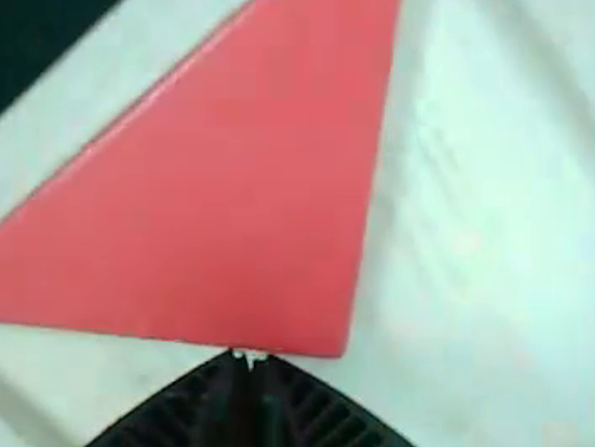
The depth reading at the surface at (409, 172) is 11.7 centimeters.
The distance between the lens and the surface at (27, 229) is 11.6 centimeters.
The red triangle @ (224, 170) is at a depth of 11.2 centimeters.
